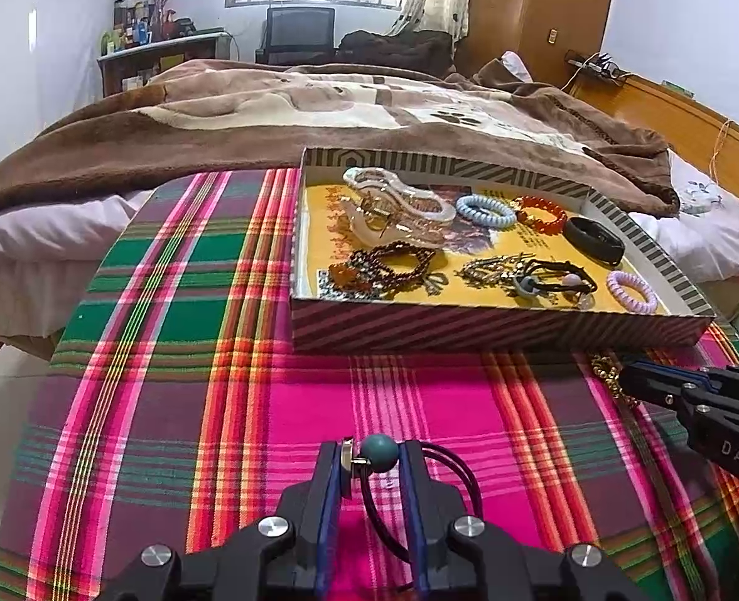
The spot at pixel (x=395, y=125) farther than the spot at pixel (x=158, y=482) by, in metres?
0.604
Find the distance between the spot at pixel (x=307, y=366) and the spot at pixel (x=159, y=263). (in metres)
0.144
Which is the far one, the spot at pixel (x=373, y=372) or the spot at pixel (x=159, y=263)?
spot at pixel (x=159, y=263)
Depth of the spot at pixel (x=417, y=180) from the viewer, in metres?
0.377
